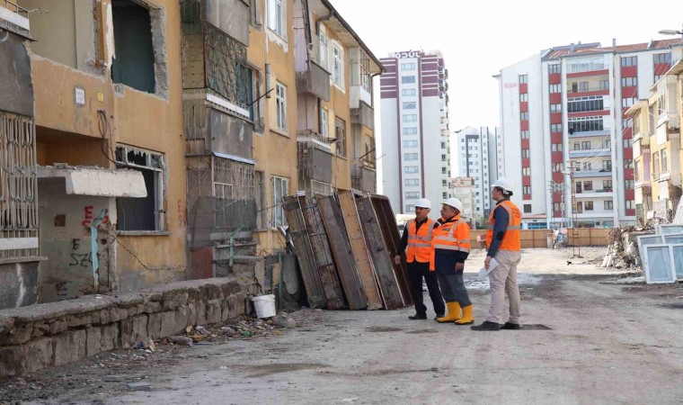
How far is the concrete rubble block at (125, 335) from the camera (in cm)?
972.7
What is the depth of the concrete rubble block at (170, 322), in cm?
1081.2
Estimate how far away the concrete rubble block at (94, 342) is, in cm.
896.1
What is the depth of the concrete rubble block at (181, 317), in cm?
1127.3
